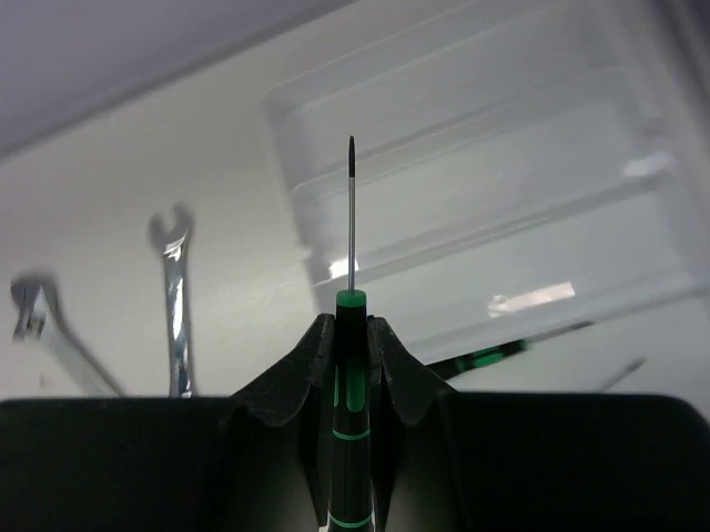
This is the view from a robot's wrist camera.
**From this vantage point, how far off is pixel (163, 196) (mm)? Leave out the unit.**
421

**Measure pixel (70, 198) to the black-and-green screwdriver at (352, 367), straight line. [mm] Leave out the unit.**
445

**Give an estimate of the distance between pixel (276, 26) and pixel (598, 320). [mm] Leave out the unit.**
380

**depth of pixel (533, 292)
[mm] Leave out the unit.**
326

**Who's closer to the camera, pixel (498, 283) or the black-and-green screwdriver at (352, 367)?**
black-and-green screwdriver at (352, 367)

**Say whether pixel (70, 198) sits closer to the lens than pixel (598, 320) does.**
nope

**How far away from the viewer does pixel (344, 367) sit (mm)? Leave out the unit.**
128

